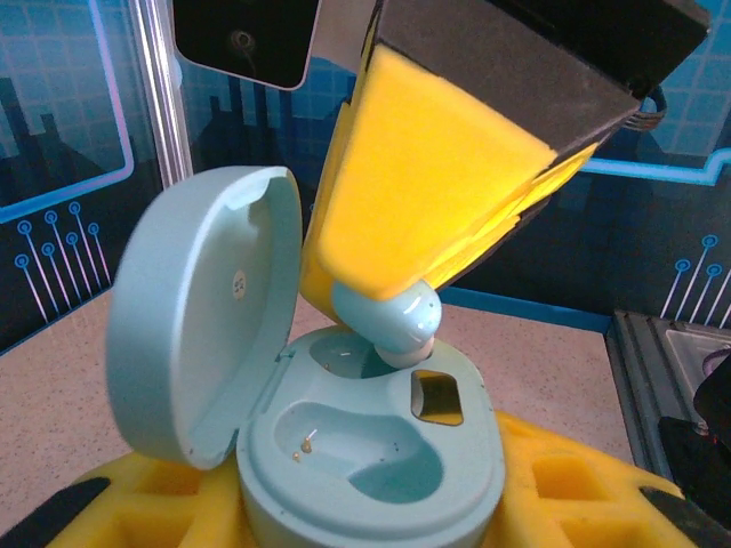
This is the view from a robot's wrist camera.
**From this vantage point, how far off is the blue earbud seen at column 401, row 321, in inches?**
2.9 in

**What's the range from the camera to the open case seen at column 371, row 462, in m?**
0.066 m

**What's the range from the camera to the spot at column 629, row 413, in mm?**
474 mm

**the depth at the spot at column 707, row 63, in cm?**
48.8 cm

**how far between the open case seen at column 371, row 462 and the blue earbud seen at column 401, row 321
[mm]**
23 mm

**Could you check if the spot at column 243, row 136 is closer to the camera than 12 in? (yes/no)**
no

